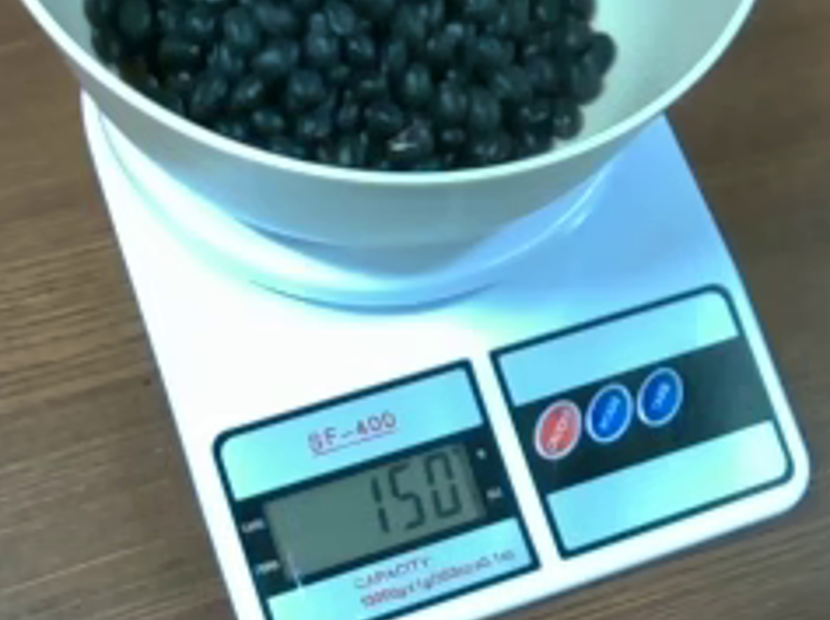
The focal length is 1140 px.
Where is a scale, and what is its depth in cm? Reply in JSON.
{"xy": [481, 422], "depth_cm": 28.6}
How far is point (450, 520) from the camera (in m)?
0.281
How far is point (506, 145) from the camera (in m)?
0.274
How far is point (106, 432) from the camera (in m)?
0.296
